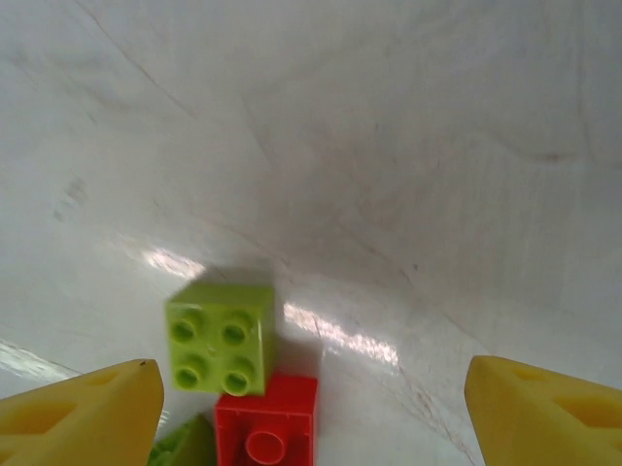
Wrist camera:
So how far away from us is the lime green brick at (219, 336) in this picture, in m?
about 0.117m
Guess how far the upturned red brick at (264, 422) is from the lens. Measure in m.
about 0.126m
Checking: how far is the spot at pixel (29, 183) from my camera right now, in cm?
about 13.8cm
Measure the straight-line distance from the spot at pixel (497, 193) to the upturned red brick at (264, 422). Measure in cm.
about 10.5cm
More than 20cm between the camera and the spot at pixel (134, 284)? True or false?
false
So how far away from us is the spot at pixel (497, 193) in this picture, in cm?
about 11.9cm
